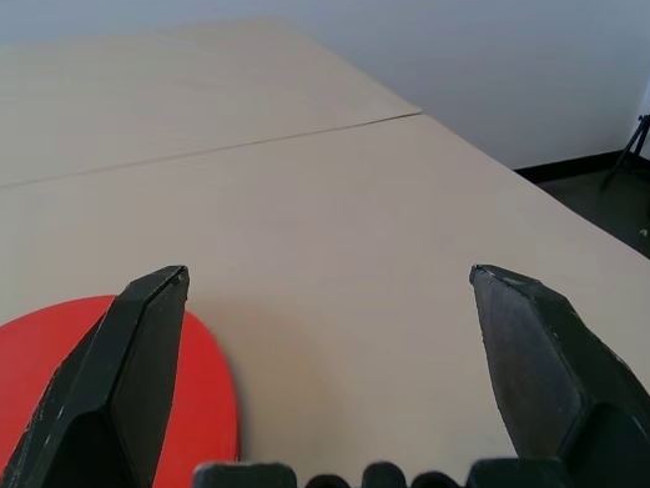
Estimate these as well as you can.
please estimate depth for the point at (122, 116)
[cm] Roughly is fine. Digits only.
51
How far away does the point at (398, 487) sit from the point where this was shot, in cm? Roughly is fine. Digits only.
6
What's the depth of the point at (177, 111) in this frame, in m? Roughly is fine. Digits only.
0.52
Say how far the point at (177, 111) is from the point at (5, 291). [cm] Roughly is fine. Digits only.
30
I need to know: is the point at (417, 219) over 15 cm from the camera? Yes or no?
yes
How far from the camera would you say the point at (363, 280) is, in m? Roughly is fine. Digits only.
0.27
